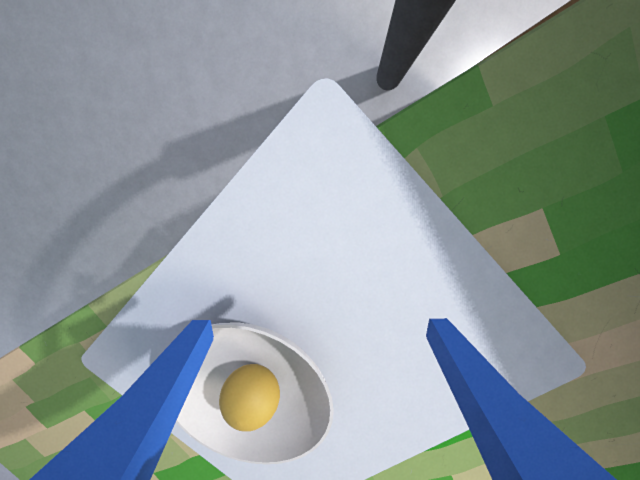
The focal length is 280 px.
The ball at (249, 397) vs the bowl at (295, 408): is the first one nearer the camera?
yes
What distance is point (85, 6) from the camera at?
around 106.4 cm
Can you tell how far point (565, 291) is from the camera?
around 23.2 cm
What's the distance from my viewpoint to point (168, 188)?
around 126.4 cm
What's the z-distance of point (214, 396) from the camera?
around 31.0 cm
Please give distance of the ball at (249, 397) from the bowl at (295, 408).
around 7.7 cm
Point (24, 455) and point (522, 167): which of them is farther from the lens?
point (24, 455)
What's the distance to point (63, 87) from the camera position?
around 117.7 cm
